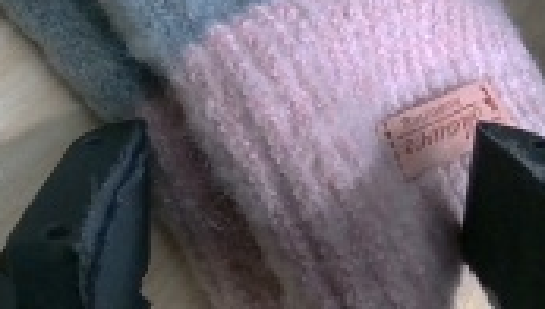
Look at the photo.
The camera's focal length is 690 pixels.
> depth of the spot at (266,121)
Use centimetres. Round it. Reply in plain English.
From the lens, the spot at (266,121) is about 10 cm away.
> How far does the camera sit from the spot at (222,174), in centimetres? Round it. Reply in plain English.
Measured from the camera, the spot at (222,174) is 10 cm away.
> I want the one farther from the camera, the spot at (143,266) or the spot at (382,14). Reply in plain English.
Ranking the spot at (143,266) and the spot at (382,14) by depth, the farther comes out as the spot at (382,14).
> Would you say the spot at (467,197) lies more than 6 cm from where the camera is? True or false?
true
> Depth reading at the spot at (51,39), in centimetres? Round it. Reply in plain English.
The spot at (51,39) has a depth from the camera of 10 cm.
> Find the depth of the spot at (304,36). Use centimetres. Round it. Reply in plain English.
From the viewpoint of this photo, the spot at (304,36) is 11 cm away.
